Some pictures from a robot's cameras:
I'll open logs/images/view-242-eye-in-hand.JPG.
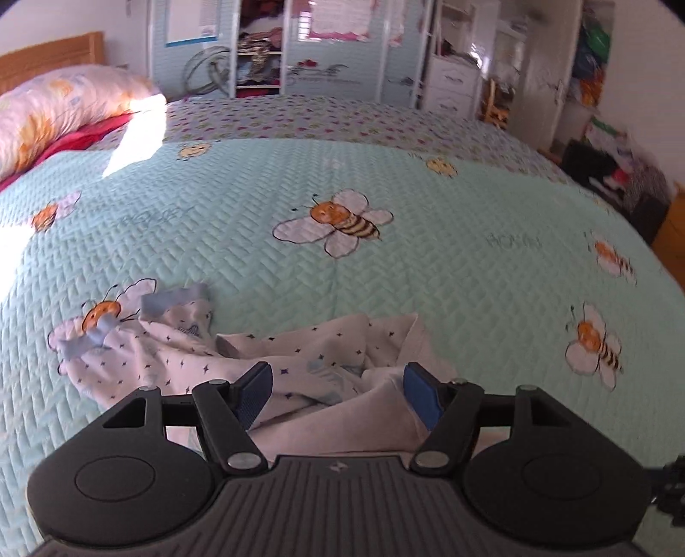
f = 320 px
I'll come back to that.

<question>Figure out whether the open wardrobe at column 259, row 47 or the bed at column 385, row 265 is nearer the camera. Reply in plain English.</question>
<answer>the bed</answer>
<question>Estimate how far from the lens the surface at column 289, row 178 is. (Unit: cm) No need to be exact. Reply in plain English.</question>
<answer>Looks like 53 cm.</answer>
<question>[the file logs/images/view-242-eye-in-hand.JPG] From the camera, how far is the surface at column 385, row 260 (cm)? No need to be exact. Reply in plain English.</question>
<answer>It's roughly 37 cm from the lens.</answer>
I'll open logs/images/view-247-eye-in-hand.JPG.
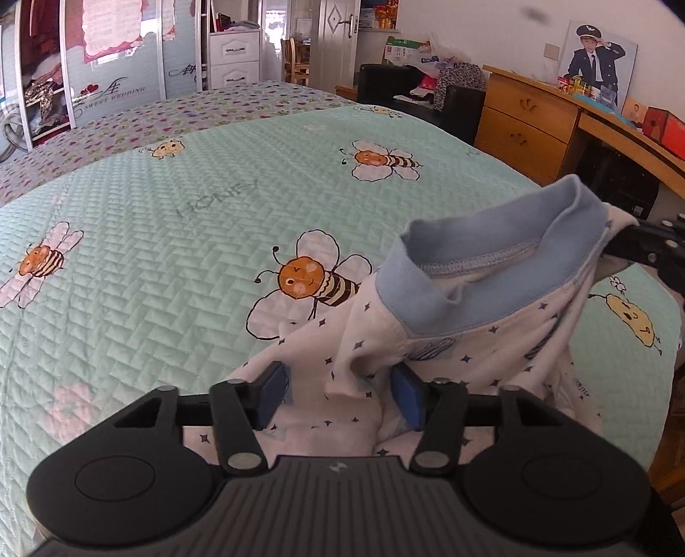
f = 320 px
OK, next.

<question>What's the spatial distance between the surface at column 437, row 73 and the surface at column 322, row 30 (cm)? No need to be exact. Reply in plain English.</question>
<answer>roughly 161 cm</answer>
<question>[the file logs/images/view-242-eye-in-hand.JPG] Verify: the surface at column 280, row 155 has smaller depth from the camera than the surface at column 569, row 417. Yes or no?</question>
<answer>No.</answer>
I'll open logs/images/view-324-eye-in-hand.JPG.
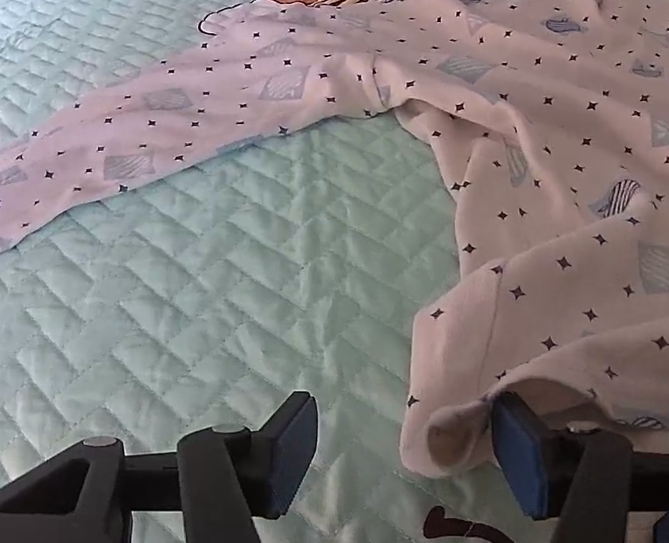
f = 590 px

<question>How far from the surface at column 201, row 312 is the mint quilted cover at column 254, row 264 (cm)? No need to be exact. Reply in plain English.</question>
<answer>Just about 3 cm.</answer>
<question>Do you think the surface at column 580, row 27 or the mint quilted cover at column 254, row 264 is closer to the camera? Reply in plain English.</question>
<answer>That's the mint quilted cover at column 254, row 264.</answer>
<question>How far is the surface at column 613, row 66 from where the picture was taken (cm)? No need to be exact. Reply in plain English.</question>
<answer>32 cm, roughly.</answer>
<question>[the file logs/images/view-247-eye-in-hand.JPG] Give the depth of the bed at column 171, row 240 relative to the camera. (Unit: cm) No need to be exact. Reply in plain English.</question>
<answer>It's about 33 cm away.</answer>
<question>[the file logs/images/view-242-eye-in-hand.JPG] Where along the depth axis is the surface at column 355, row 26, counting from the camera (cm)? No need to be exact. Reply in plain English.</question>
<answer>Roughly 164 cm from the viewpoint.</answer>
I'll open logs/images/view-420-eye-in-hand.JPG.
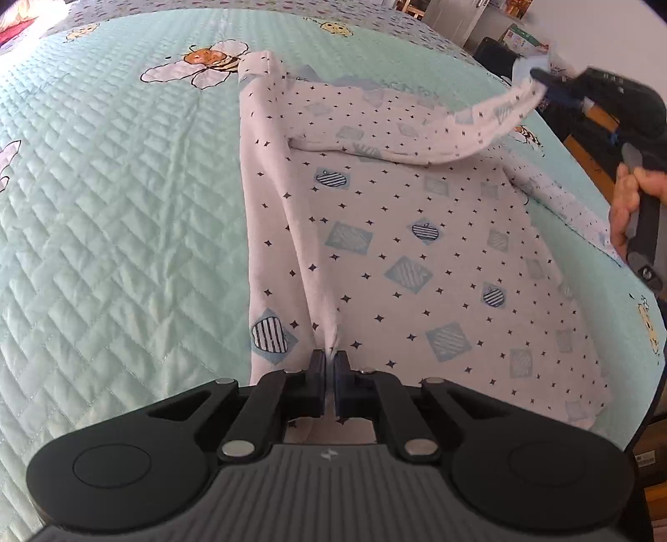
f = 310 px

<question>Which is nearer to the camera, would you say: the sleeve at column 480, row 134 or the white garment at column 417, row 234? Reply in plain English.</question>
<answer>Pretty sure it's the white garment.</answer>
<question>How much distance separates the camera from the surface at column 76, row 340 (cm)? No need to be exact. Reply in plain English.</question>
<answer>12 cm or so.</answer>
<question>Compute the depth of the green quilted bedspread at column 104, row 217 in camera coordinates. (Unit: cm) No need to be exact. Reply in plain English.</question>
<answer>I'd estimate 16 cm.</answer>
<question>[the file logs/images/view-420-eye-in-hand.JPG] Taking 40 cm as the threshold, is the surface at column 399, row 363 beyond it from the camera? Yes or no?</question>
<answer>No.</answer>
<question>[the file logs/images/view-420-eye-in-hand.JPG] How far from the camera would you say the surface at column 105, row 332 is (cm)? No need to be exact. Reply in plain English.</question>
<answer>13 cm or so.</answer>
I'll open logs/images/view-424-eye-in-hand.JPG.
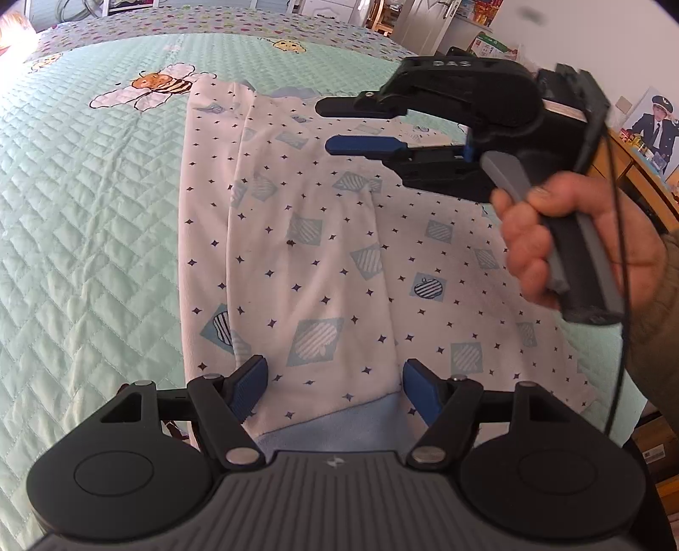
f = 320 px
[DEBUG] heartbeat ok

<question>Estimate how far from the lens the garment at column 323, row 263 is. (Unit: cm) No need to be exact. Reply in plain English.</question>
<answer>Roughly 20 cm.</answer>
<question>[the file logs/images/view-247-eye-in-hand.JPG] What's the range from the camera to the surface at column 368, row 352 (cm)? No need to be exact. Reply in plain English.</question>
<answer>Roughly 13 cm.</answer>
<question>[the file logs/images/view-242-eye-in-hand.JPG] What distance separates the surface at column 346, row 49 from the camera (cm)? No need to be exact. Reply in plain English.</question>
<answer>177 cm or so.</answer>
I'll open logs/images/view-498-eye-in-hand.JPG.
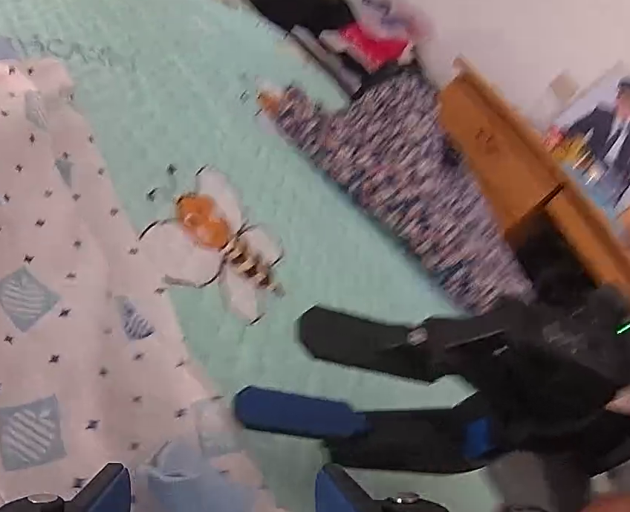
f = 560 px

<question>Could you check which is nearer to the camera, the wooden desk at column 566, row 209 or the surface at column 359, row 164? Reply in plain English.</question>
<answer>The closer one is the surface at column 359, row 164.</answer>
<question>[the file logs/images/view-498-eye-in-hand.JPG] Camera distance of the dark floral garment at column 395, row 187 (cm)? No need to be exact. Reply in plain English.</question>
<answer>The camera is 59 cm from the dark floral garment at column 395, row 187.</answer>
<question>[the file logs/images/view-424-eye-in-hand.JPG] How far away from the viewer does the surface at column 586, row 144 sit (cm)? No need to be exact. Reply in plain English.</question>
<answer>Depth: 13 cm.</answer>
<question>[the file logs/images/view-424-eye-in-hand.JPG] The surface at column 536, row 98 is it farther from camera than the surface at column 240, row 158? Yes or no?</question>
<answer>No.</answer>
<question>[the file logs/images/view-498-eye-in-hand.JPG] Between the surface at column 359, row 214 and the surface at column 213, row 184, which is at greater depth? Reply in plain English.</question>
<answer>The surface at column 359, row 214 is the more distant one.</answer>
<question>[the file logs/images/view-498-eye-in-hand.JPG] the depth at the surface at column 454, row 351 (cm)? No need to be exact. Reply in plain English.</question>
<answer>It's about 18 cm away.</answer>
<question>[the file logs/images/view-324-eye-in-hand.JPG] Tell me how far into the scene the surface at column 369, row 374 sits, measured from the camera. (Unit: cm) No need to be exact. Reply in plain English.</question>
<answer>That's 20 cm.</answer>
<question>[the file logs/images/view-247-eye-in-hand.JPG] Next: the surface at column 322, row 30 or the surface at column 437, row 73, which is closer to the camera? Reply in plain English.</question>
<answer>The surface at column 437, row 73, it seems.</answer>
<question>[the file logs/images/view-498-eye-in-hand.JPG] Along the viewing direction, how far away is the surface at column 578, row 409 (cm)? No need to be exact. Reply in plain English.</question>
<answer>That's 21 cm.</answer>
